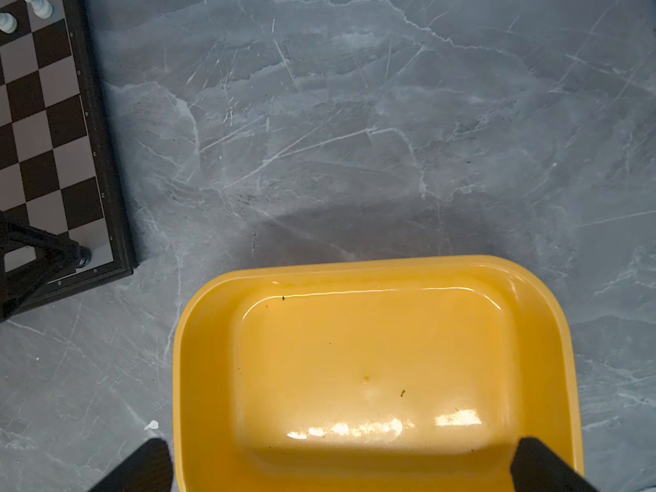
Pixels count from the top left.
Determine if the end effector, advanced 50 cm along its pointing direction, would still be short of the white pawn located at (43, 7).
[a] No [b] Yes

a

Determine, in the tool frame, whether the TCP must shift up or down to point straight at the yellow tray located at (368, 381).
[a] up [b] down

b

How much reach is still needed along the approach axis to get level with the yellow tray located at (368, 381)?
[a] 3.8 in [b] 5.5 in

b

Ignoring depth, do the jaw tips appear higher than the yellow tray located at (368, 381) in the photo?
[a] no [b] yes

a

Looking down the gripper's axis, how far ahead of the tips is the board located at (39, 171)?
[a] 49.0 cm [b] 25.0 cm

b

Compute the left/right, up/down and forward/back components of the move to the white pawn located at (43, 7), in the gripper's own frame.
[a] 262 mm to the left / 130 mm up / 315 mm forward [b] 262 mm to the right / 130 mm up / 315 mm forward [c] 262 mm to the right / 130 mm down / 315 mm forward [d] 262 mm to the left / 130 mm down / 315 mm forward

a

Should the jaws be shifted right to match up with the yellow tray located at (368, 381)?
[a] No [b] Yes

b

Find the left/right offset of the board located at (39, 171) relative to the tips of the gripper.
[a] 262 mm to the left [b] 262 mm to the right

a

